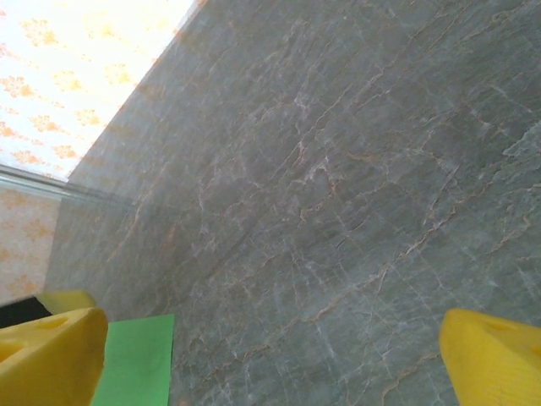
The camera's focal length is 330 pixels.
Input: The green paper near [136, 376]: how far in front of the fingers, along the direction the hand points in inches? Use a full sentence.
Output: The approach-axis offset between the TCP and the green paper near [136, 376] is 6.4 inches.
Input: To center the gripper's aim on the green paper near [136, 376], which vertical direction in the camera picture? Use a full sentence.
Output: To point straight at the green paper near [136, 376], the robot's hand shifts in its camera picture down.
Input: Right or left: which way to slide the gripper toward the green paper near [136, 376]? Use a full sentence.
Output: Relative to my fingers, the green paper near [136, 376] is on my left.
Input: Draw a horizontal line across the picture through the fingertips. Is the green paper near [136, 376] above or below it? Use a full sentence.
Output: In the picture, the green paper near [136, 376] is below the fingertips.
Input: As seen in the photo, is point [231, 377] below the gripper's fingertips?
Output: Yes.
